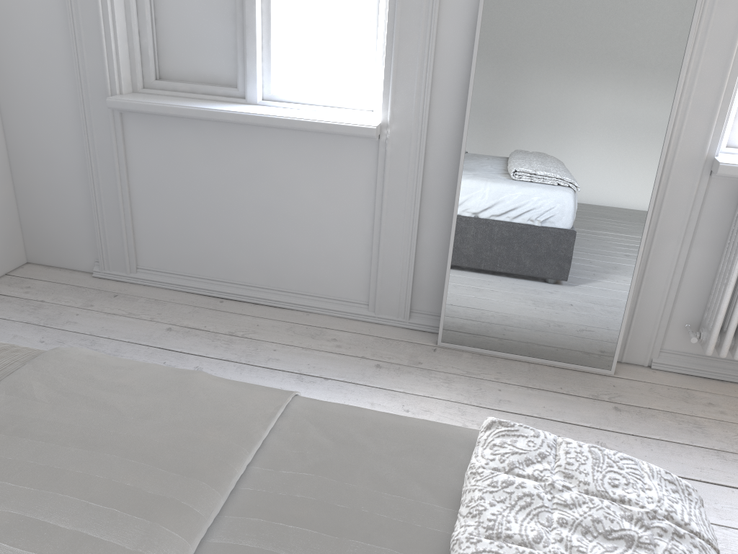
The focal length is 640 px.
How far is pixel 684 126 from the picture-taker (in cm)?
211

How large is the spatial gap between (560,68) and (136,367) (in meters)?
1.61

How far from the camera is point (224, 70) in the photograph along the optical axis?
8.46 ft

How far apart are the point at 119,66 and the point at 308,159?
0.83m

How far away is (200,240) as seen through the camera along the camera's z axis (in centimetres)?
274

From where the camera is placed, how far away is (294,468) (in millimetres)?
1063

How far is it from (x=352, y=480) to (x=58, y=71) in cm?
229

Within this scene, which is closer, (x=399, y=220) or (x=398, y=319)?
(x=399, y=220)

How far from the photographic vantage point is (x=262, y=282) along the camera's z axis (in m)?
2.75

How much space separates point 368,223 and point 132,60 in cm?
115

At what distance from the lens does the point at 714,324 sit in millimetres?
2241

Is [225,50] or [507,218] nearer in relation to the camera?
[507,218]

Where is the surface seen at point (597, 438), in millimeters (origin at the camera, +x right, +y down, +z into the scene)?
(733, 523, 2049)

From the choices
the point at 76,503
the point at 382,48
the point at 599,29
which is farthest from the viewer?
the point at 382,48

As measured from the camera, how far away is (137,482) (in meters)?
0.95

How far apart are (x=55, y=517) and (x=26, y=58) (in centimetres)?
232

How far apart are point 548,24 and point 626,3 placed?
0.24m

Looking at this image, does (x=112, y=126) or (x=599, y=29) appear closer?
(x=599, y=29)

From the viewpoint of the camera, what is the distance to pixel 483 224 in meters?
2.33

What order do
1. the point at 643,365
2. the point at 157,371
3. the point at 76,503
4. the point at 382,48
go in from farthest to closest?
1. the point at 643,365
2. the point at 382,48
3. the point at 157,371
4. the point at 76,503

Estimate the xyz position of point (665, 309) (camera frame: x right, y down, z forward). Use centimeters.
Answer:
(110, 13, 237)

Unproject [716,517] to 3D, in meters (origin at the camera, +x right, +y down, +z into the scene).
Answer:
(0.96, 0.67, 1.76)

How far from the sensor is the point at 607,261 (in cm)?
227
